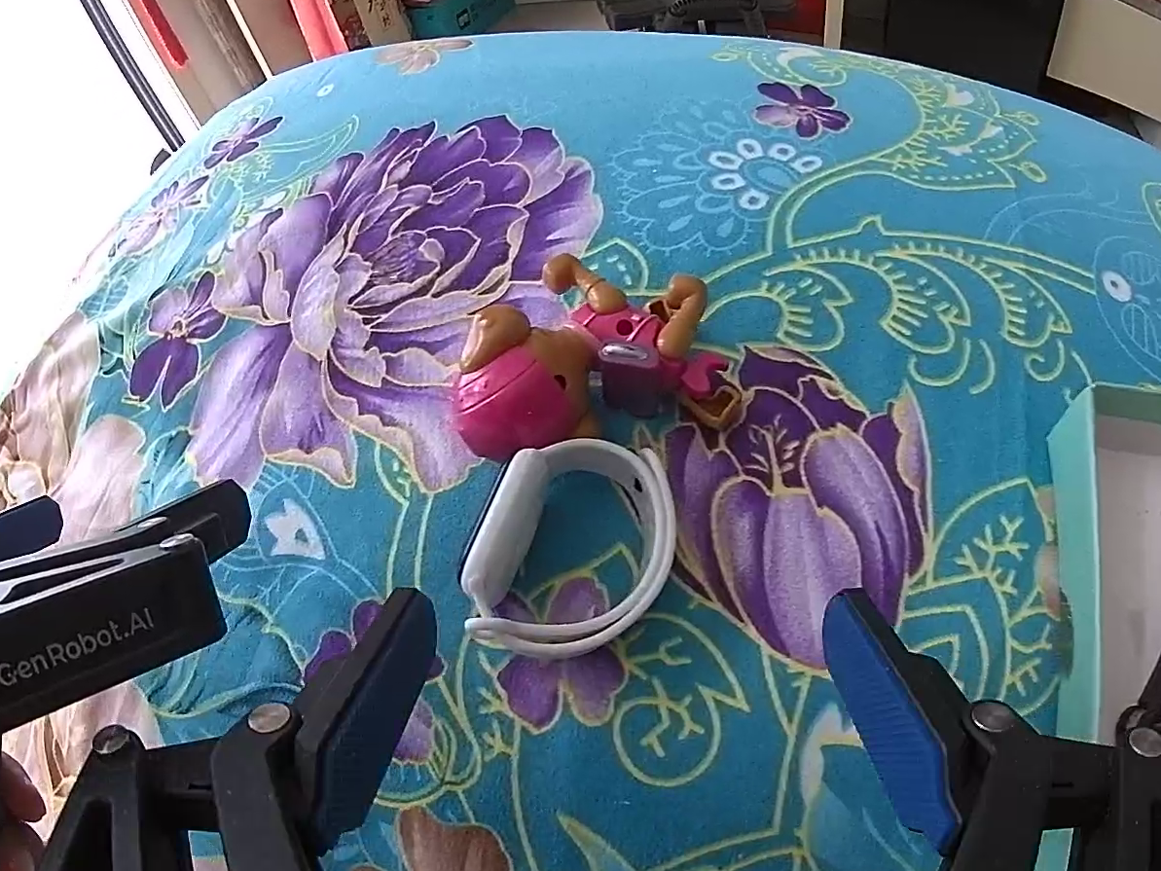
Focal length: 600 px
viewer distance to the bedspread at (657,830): 12 cm
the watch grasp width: 5 cm
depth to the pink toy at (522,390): 15 cm
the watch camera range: 13 cm
